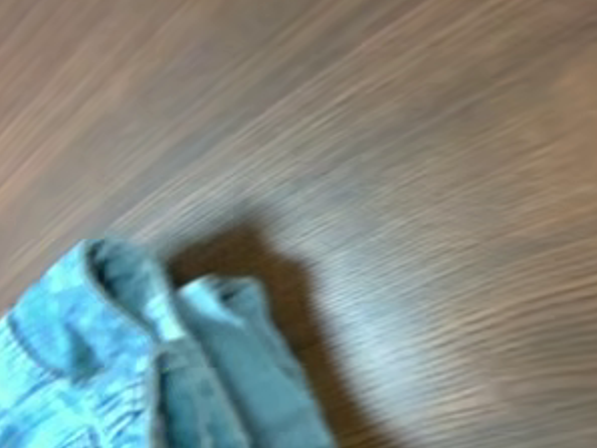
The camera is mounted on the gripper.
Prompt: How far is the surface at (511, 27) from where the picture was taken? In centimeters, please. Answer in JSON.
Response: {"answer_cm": 22.1}

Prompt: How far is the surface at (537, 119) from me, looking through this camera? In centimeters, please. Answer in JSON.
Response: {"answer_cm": 21.5}

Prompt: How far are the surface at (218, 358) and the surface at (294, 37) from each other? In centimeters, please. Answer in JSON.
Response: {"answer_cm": 13.5}

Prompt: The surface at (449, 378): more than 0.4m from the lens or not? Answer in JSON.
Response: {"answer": false}

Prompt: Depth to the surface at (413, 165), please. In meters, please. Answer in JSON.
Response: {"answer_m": 0.244}

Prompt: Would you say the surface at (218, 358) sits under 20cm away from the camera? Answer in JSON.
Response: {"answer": false}

